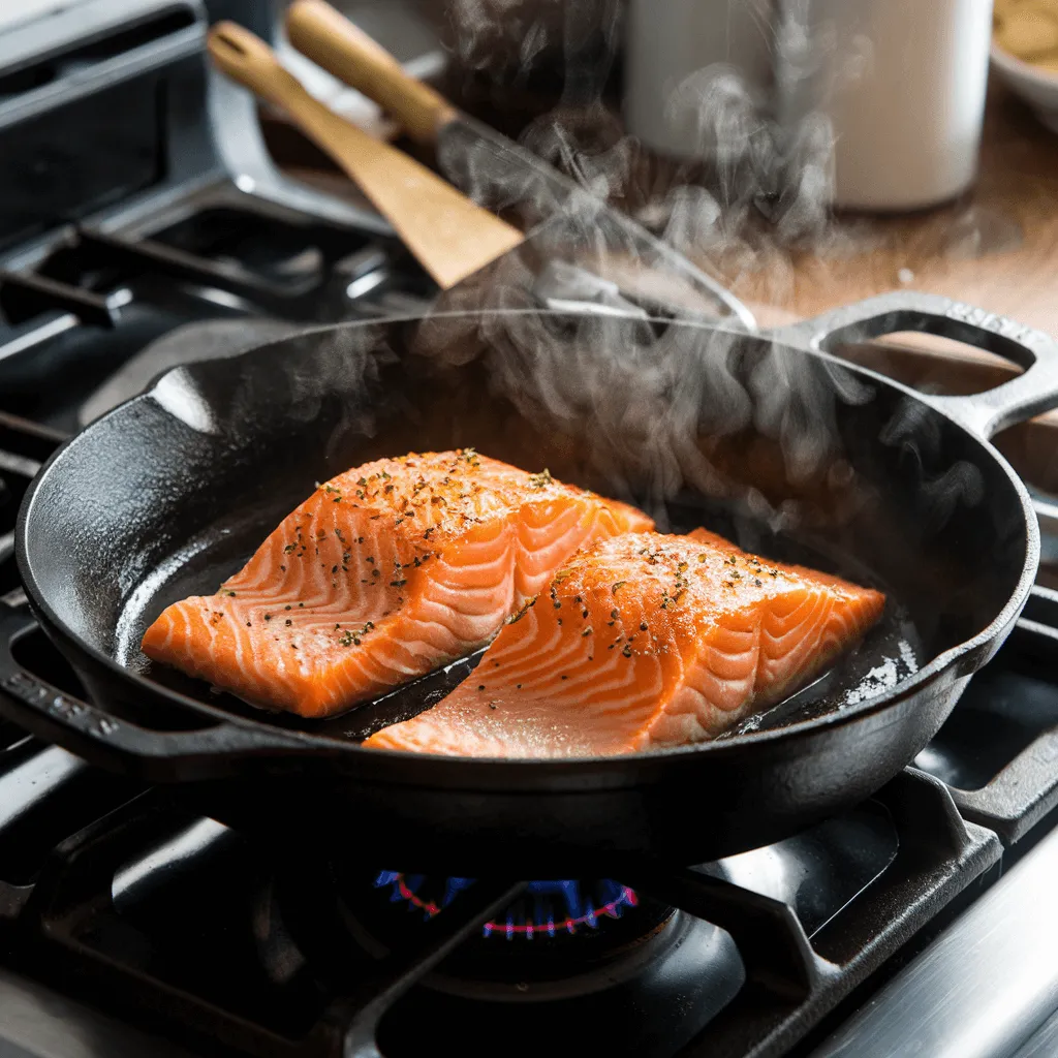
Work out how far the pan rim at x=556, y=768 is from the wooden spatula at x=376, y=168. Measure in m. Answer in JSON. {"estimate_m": 0.438}
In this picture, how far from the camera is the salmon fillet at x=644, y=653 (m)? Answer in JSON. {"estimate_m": 0.651}
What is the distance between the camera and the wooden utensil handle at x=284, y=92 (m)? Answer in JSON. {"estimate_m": 0.925}
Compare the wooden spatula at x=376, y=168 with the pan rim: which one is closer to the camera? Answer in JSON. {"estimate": "pan rim"}
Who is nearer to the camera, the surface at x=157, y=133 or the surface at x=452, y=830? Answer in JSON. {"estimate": "surface at x=452, y=830"}
